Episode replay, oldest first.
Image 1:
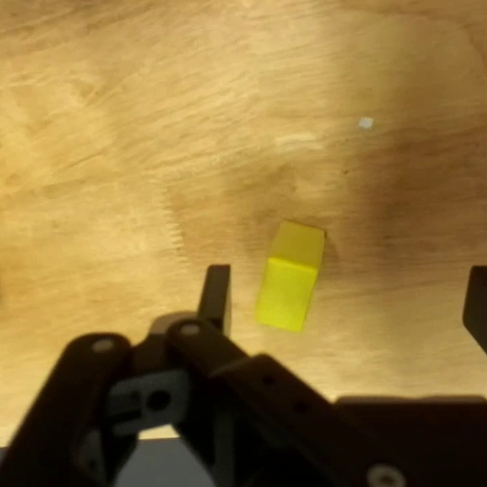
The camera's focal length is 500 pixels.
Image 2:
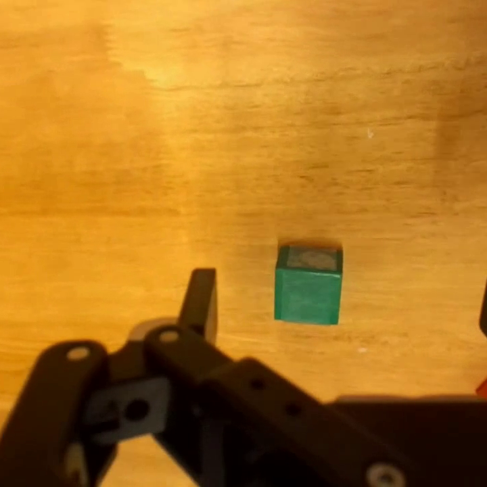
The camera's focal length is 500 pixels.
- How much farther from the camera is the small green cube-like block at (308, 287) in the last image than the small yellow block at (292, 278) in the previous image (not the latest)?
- 70 millimetres
